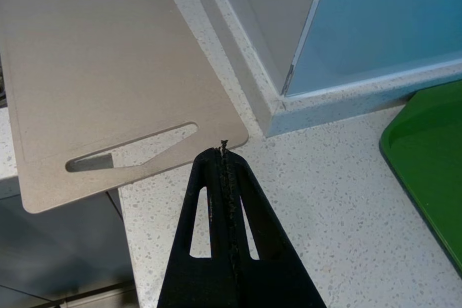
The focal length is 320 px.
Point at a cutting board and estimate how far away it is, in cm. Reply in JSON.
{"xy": [112, 81], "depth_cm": 39.2}
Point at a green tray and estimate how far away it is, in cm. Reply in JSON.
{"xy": [444, 138], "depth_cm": 35.5}
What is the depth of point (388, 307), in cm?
27.3
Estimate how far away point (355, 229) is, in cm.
30.5
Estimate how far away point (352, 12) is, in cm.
25.1
